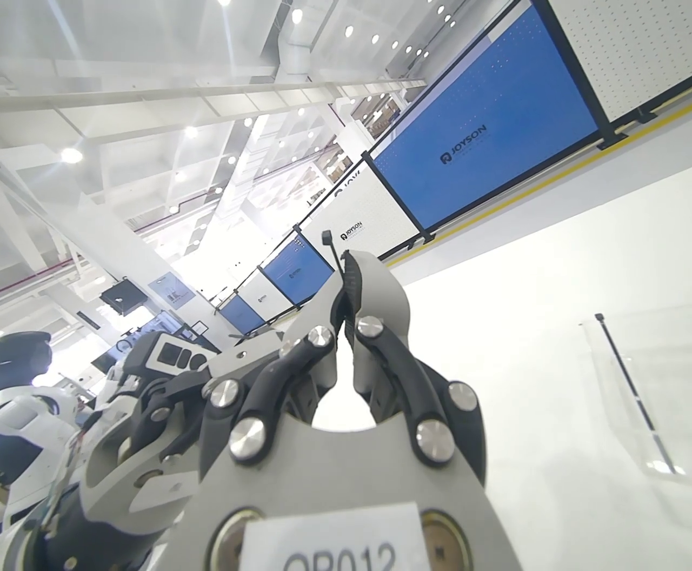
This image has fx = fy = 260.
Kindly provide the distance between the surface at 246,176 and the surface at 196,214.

Best guess: 6.5 feet.

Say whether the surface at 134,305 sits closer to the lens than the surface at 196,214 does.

yep

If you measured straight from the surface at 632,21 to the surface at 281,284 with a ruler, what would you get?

~12.9 feet

